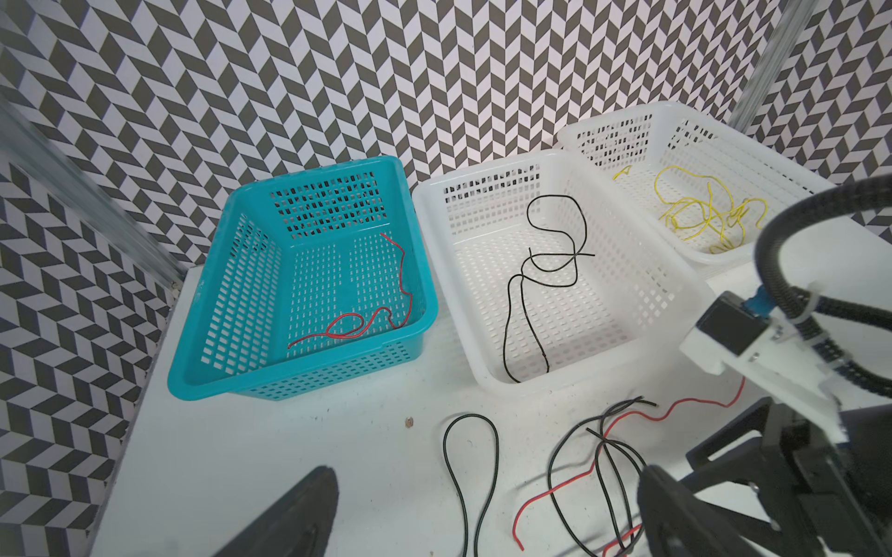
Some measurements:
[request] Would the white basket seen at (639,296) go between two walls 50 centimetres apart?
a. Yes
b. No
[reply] a.
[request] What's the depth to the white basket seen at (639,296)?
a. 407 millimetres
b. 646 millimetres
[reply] a.
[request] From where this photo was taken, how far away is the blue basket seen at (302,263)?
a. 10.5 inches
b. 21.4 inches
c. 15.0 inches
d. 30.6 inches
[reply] b.
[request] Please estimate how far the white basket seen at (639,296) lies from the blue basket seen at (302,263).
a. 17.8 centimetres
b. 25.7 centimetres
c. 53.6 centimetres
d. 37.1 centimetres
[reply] c.
